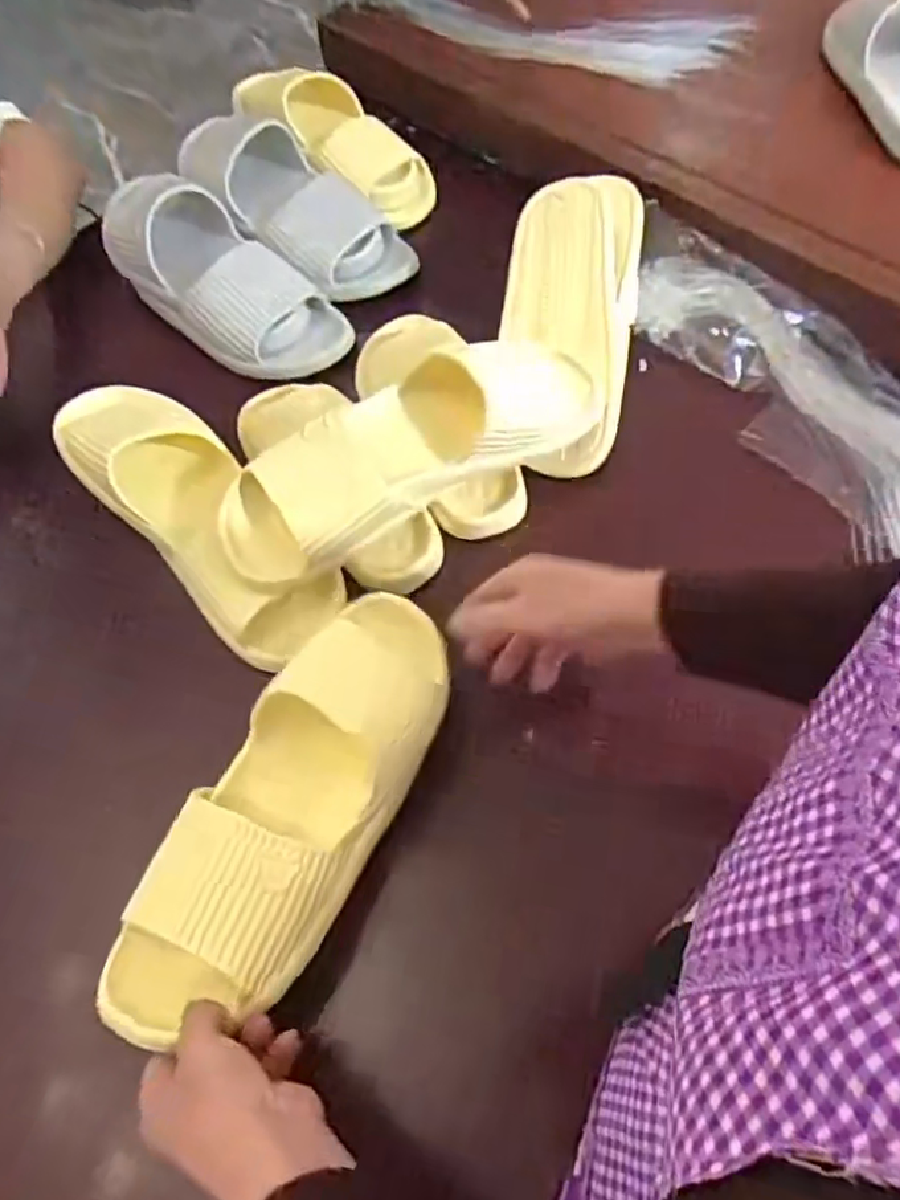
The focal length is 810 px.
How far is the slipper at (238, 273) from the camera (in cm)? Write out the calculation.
Opposite edges: (115, 192), (317, 373)
Physical size across the line of sight ≈ 26.5 cm
Apparent size = √((317 - 115)² + (373 - 192)²) = 271 px
Distance from the camera = focal length × physical size / apparent size = 810 × 26.5 / 271 = 79.2 cm
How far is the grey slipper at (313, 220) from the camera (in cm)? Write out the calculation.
Opposite edges: (202, 125), (394, 289)
Physical size across the line of sight ≈ 26.2 cm
Apparent size = √((394 - 202)² + (289 - 125)²) = 253 px
Distance from the camera = focal length × physical size / apparent size = 810 × 26.2 / 253 = 83.9 cm
